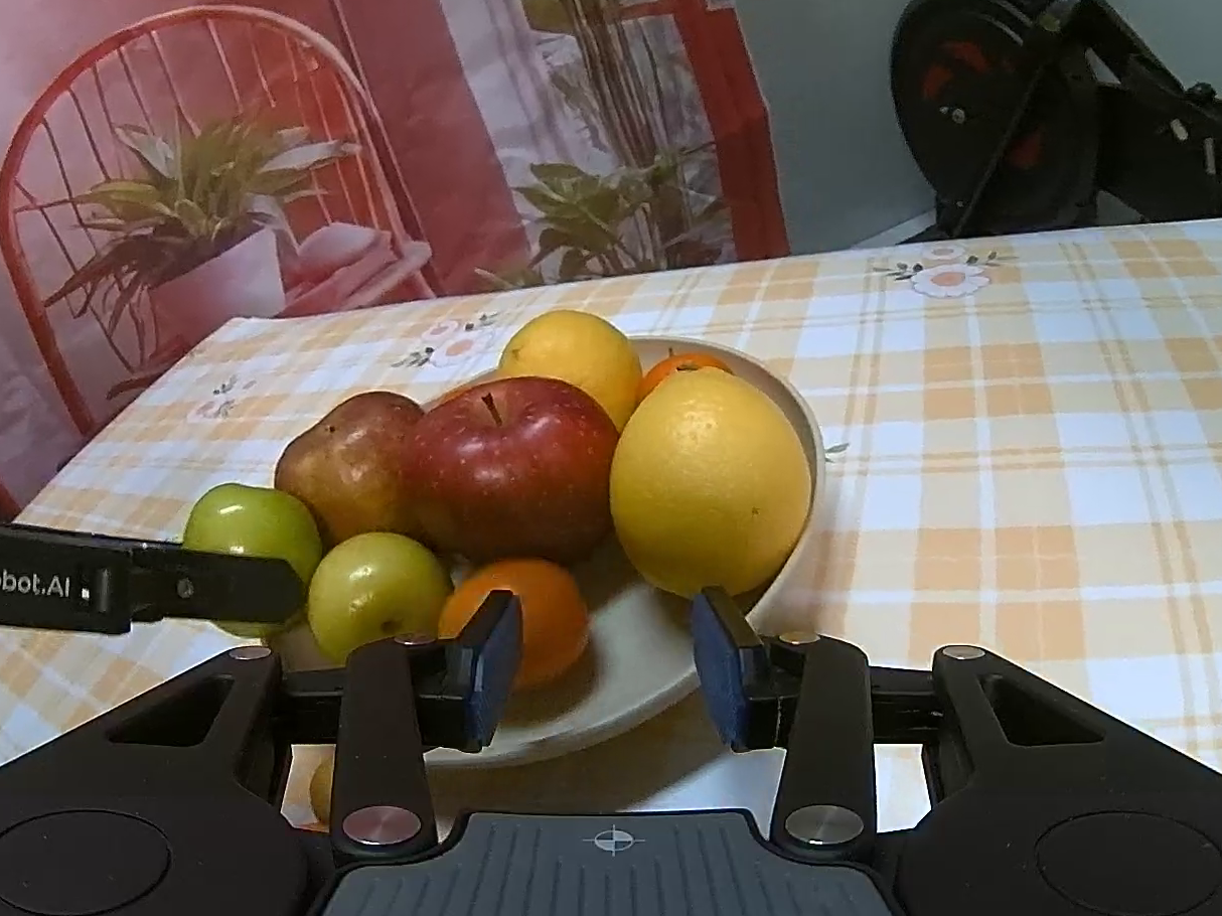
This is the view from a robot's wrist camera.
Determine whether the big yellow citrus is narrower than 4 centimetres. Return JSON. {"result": false}
